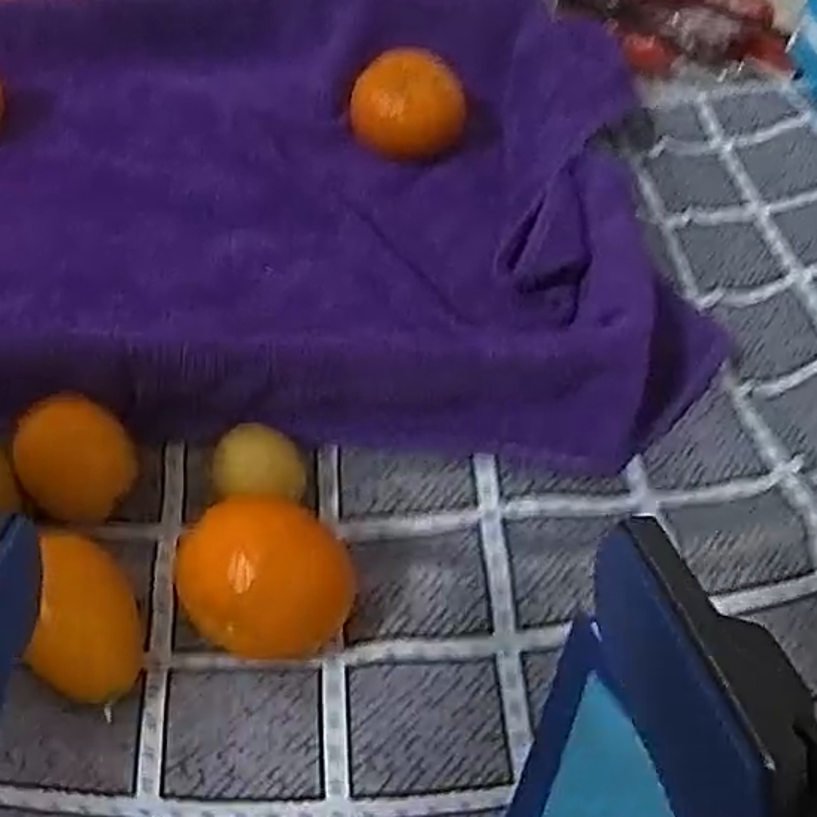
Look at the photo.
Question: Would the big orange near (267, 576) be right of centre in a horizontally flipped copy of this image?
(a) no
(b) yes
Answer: b

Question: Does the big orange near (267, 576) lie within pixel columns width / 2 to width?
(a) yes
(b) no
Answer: b

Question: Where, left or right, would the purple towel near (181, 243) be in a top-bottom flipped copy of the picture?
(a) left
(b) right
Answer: a

